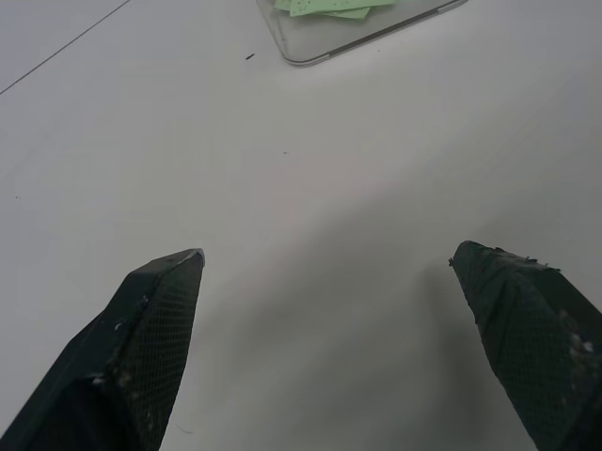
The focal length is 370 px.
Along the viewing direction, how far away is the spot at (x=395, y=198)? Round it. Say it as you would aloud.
Fourteen centimetres.
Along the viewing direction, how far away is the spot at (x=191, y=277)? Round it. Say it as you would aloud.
Nine centimetres.
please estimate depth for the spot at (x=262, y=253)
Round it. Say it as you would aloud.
Fourteen centimetres.
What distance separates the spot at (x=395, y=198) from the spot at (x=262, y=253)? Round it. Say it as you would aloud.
Five centimetres.
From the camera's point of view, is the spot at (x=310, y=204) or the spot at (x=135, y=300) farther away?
The spot at (x=310, y=204).
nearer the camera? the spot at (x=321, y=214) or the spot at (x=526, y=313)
The spot at (x=526, y=313).
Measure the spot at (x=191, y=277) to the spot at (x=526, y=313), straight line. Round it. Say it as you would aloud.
Seven centimetres.
